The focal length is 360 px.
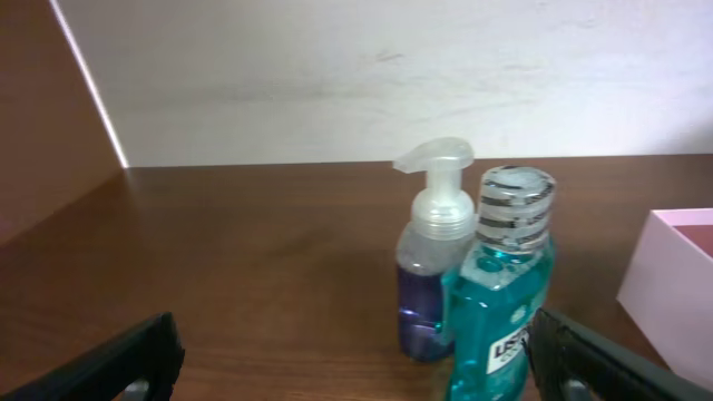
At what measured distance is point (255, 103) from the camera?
617 mm

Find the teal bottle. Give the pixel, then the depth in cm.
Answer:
[502, 301], 16.5 cm

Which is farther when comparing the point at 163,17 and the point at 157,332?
the point at 163,17

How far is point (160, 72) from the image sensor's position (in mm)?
613

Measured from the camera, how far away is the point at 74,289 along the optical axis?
1.306ft

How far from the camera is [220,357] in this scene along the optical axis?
0.993ft

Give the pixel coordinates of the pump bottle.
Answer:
(429, 273)

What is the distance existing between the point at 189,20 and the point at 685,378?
711 millimetres

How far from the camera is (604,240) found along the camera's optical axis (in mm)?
397

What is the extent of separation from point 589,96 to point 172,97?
682 mm

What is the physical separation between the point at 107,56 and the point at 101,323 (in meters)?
0.486

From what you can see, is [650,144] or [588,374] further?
[650,144]

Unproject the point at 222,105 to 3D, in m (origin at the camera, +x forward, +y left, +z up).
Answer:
(0.628, 0.236, 0.168)

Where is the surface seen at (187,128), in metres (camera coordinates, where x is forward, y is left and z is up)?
(0.659, 0.311, 0.133)

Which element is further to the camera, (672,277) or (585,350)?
(672,277)

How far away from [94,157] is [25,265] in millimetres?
261

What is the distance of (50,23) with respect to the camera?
573 mm

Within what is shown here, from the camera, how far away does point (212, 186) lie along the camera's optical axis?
60.6 centimetres

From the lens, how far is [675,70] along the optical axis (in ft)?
1.663
